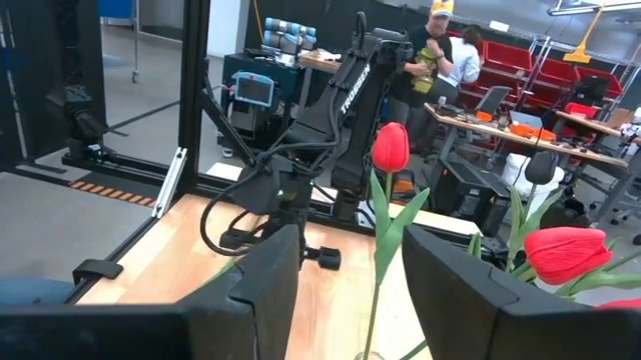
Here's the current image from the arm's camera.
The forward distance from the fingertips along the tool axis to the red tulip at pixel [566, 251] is 7.4 cm.
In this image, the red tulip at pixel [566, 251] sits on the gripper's right.
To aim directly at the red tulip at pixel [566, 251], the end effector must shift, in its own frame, down.
